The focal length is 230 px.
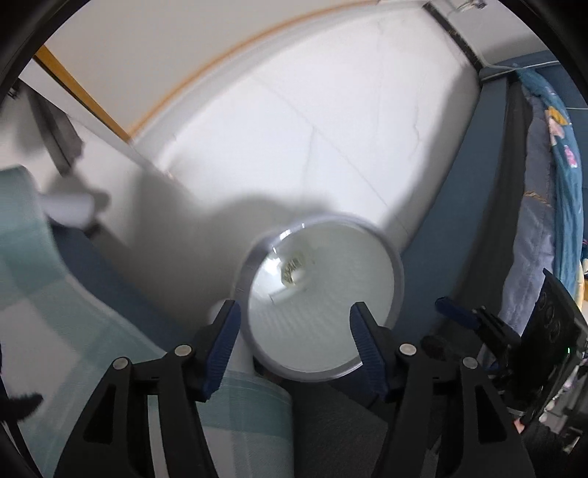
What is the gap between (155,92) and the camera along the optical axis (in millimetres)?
200

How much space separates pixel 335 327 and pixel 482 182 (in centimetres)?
51.5

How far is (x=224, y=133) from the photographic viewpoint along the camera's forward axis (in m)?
0.398

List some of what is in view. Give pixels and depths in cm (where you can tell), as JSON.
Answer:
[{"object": "round grey-rimmed trash bin", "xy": [399, 279], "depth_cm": 27.3}, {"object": "teal-and-white checked cloth", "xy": [48, 294]}]

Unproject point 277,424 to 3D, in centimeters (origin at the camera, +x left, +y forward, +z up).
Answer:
(1.7, 18.9, -18.4)

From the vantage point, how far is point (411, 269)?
47.0 cm

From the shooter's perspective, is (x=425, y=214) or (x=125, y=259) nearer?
(x=125, y=259)

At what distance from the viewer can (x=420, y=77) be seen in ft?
1.773

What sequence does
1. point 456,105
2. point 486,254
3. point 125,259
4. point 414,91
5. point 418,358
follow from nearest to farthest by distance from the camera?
1. point 418,358
2. point 486,254
3. point 125,259
4. point 414,91
5. point 456,105

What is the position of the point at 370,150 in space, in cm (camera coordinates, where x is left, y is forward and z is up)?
(-19.8, 51.4, 25.5)

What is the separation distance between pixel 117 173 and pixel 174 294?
0.281m

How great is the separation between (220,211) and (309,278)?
0.707 feet

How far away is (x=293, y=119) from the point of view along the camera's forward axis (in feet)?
1.440

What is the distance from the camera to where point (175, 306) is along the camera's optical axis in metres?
0.422

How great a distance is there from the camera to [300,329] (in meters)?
0.352

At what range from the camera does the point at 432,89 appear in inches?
22.32

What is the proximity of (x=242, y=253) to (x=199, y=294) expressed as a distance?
0.125 meters
